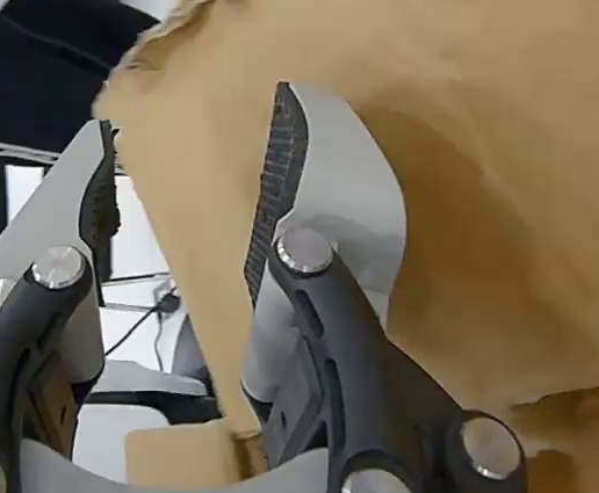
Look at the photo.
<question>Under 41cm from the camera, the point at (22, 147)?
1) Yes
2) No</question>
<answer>2</answer>
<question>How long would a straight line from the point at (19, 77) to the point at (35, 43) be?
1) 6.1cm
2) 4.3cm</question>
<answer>1</answer>
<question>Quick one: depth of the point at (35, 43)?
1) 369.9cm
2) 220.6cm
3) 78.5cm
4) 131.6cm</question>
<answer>3</answer>
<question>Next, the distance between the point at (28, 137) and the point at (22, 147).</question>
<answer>1.9cm</answer>
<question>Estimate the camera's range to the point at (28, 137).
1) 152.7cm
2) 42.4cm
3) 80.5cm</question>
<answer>3</answer>
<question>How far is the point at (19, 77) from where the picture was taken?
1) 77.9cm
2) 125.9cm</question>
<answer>1</answer>
